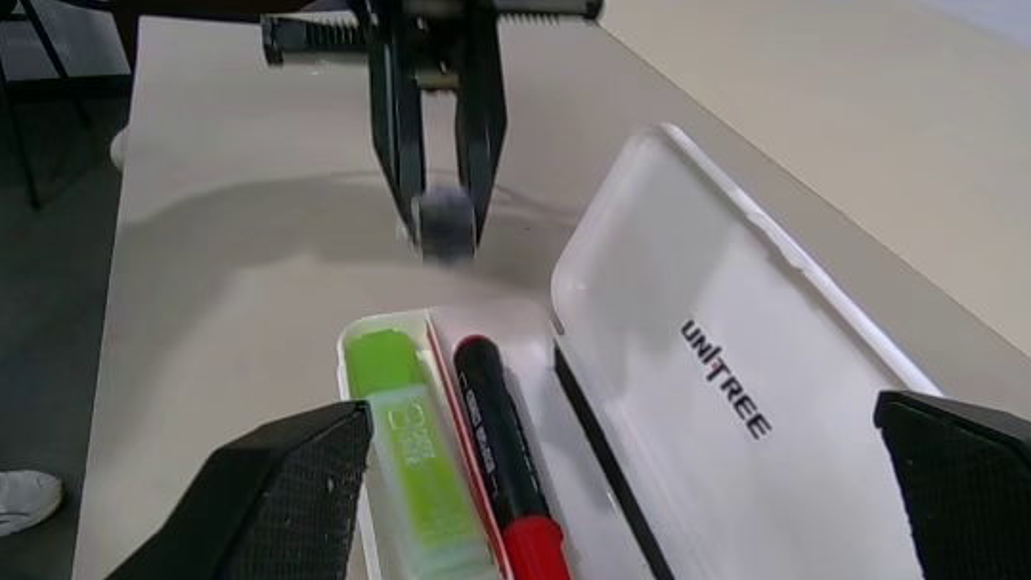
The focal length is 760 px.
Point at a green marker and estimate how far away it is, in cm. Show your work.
Position in the image: (442, 542)
Endpoints: (383, 468), (447, 447)
Span in the image = √((447 - 383)² + (468 - 447)²) = 67 px
True span ≈ 2.2 cm
Distance = focal length · true span / span in the image = 760 · 2.2 / 67 = 25.0 cm
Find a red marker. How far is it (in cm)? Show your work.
Position in the image: (530, 535)
Endpoints: (485, 492), (536, 475)
Span in the image = √((536 - 485)² + (492 - 475)²) = 54 px
True span ≈ 1.8 cm
Distance = focal length · true span / span in the image = 760 · 1.8 / 54 = 25.3 cm
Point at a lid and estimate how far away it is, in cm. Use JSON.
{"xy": [731, 372], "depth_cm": 23.0}
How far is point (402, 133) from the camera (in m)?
0.24
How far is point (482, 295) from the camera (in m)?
0.37
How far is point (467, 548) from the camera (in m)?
0.23
